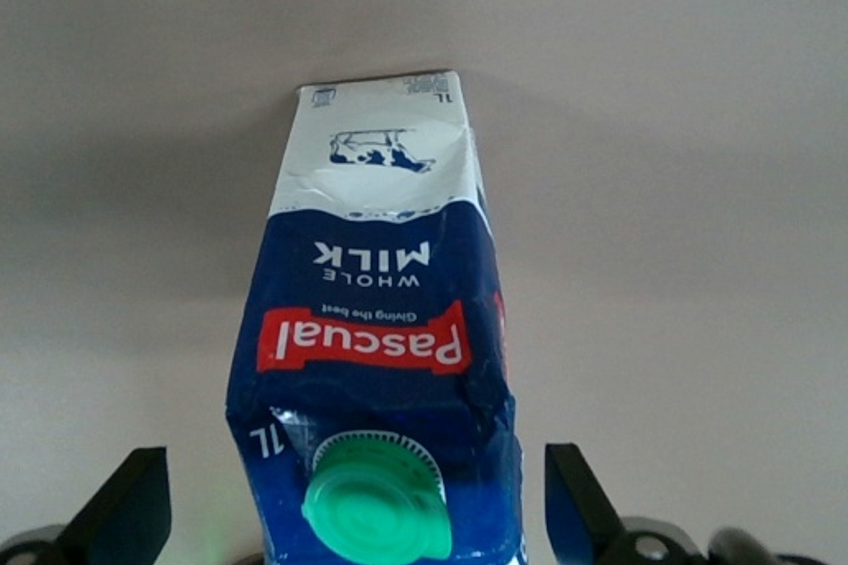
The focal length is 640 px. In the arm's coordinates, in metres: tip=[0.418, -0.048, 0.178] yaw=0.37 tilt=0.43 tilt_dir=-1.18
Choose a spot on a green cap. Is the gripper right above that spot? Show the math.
Green cap: pixel (374, 494)
Spot straight below the gripper: (357, 455)
Gap right in the picture ≈ 0.005 m
Gap up in the picture ≈ 0.011 m (as if seen from straight overhead; perspective puts the point's pixel below the landing spot)
Picture right, in the arm's axes = (cos(yaw), sin(yaw)) = (cos(0.37), sin(0.37)) = (0.932, 0.362)
Picture up, in the arm's axes = (-sin(yaw), cos(yaw)) = (-0.362, 0.932)
Move = gap right · picture right + gap up · picture up = 0.005 · (0.932, 0.362) + 0.011 · (-0.362, 0.932) = (0.001, 0.012) m
Target = tip + move = (0.418, -0.048) + (0.001, 0.012) = (0.419, -0.036) m
Length of the move = √(0.001² + 0.012²) = 0.012 m
Lined up (within 0.02 m)? 0.012 < 0.02, so yes
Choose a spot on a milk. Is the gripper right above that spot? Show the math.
Milk: pixel (377, 387)
Spot straight below the gripper: (357, 455)
Gap right in the picture ≈ 0.006 m
Gap up in the picture ≈ 0.027 m
Picture right, in the arm's axes = (cos(yaw), sin(yaw)) = (cos(0.37), sin(0.37)) = (0.932, 0.362)
Picture up, in the arm's axes = (-sin(yaw), cos(yaw)) = (-0.362, 0.932)
Move = gap right · picture right + gap up · picture up = 0.006 · (0.932, 0.362) + 0.027 · (-0.362, 0.932) = (-0.004, 0.027) m
Target = tip + move = (0.418, -0.048) + (-0.004, 0.027) = (0.414, -0.021) m
Length of the move = √((-0.004)² + 0.027²) = 0.027 m
Lined up (within 0.02 m)? 0.027 ≥ 0.02, so no
